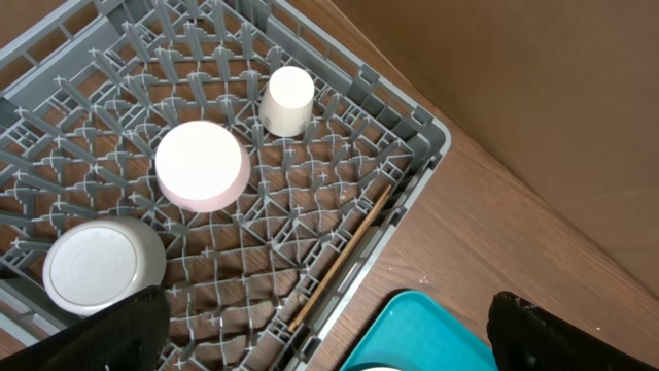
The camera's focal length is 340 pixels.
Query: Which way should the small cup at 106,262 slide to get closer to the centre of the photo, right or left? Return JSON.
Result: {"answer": "right"}
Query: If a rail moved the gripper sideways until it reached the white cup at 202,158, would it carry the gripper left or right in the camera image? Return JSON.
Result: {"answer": "left"}
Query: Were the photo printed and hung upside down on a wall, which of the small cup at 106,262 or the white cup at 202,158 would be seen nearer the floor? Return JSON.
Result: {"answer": "the white cup"}
